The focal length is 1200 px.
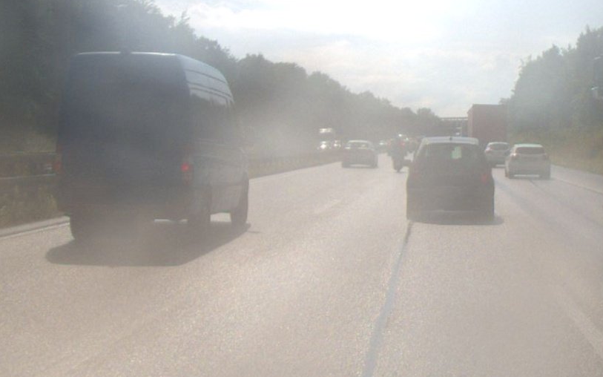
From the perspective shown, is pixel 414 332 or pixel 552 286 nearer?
pixel 414 332

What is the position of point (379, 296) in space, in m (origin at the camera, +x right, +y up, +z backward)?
(0.78, -1.03, -12.06)

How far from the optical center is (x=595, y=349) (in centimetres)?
889

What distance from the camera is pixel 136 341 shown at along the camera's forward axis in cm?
961

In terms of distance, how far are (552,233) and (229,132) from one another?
5.67m

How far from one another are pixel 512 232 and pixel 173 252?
6351 mm

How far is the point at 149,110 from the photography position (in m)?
16.4

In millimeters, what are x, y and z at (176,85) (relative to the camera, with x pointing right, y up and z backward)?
(-1666, 1330, -16484)

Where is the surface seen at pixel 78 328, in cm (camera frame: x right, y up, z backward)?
(-179, -108, -1014)

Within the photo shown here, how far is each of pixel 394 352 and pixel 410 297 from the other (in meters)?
3.13

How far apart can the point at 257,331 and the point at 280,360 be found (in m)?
1.20

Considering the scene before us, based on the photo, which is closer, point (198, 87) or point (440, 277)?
point (440, 277)

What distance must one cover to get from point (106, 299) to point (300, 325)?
7.54ft

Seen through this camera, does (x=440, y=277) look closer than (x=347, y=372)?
No

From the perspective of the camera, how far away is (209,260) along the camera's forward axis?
51.7 feet

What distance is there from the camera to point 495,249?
56.3 feet

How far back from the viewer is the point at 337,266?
14969 mm

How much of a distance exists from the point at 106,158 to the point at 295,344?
775 cm

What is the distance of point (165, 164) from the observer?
16.4 meters

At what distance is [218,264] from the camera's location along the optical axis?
50.1 ft

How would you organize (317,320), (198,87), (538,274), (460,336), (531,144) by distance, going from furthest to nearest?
(531,144) > (198,87) > (538,274) > (317,320) > (460,336)

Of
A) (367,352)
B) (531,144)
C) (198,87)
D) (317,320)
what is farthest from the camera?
(531,144)

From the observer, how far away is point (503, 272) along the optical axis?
14243 mm
